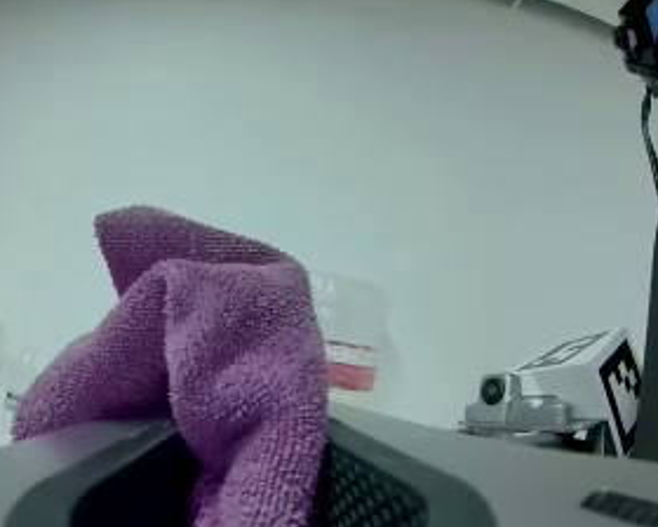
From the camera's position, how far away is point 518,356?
3.705 feet

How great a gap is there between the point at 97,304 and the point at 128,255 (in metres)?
1.11

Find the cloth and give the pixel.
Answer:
(224, 431)

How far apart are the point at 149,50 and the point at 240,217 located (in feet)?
2.82

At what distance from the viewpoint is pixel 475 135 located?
126.3cm

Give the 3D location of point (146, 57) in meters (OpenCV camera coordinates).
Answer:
(-0.712, -0.847, 1.170)

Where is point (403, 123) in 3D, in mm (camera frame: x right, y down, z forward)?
(278, -493, 1233)

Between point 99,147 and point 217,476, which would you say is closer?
point 217,476

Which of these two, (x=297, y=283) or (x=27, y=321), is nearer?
(x=297, y=283)

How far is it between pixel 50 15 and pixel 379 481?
7.120 ft

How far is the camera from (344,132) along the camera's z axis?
47.12 inches

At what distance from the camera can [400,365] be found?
107.8 centimetres

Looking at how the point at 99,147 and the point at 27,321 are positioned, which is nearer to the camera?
the point at 27,321

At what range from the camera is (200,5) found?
1.25 meters

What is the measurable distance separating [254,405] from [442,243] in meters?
1.16

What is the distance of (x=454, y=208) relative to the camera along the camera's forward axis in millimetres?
1194

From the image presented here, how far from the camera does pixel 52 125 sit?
3.492 feet

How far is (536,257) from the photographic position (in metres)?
1.20
